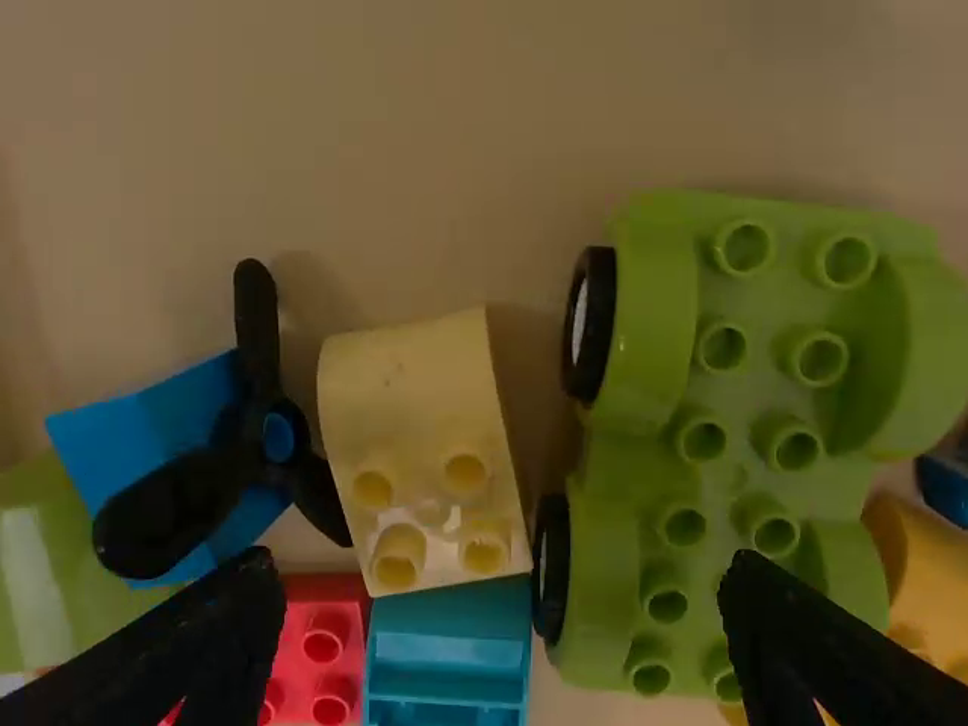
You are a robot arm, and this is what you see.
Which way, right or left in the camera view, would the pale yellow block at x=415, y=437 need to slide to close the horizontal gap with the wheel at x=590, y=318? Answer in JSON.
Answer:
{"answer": "right"}
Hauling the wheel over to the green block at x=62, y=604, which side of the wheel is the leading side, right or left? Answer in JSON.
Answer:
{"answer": "left"}
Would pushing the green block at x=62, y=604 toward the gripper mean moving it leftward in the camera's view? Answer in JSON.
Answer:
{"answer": "no"}
